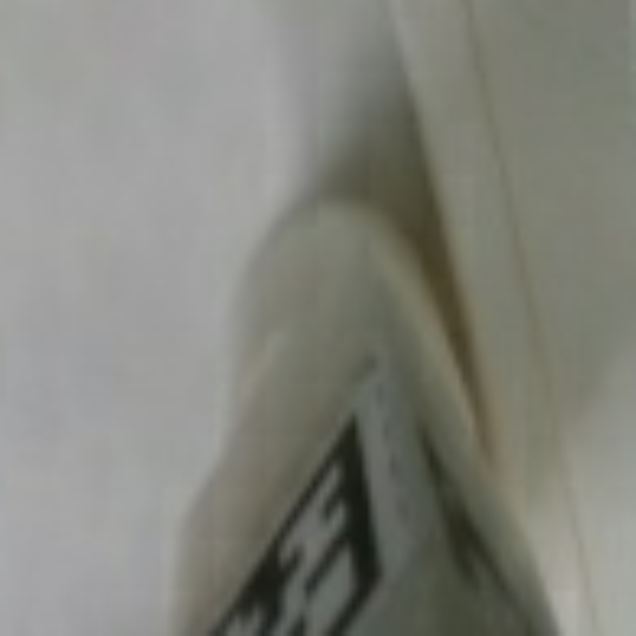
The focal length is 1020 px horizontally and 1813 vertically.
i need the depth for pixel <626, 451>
0.128 m
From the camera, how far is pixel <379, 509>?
0.085 m
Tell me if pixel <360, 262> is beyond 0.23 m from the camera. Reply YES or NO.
NO
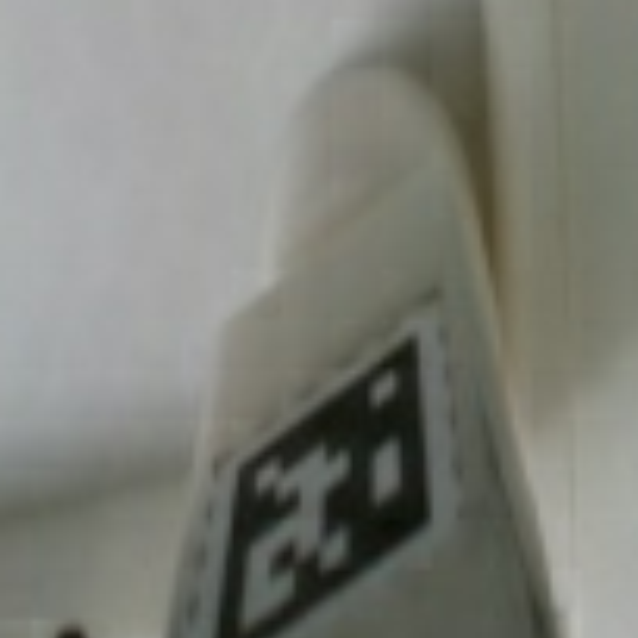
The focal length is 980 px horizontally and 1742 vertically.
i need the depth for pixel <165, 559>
0.156 m
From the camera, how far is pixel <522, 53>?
0.122 m
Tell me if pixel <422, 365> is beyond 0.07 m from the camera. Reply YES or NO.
YES
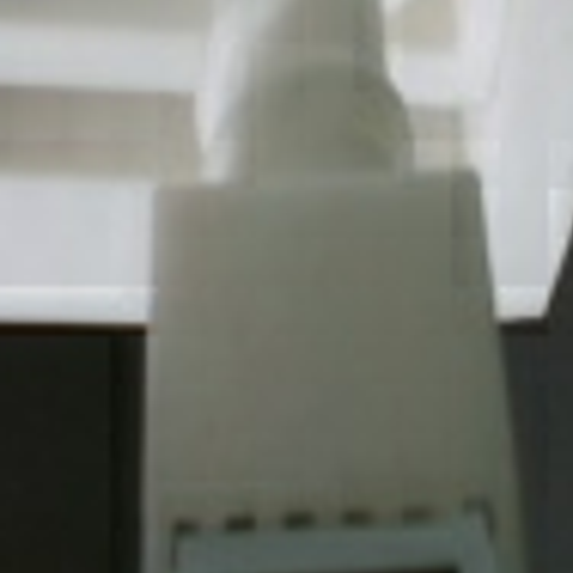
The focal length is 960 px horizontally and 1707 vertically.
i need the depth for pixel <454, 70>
0.153 m
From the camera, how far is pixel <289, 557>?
0.073 m
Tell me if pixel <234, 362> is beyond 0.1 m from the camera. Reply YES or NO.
NO
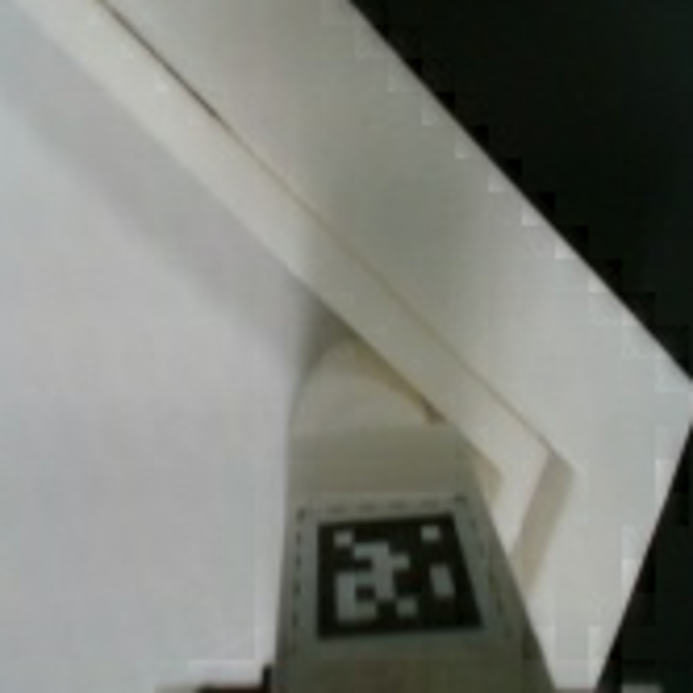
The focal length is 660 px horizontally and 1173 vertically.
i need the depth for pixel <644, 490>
0.133 m
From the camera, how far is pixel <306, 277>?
0.120 m
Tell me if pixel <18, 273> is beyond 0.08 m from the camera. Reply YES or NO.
YES
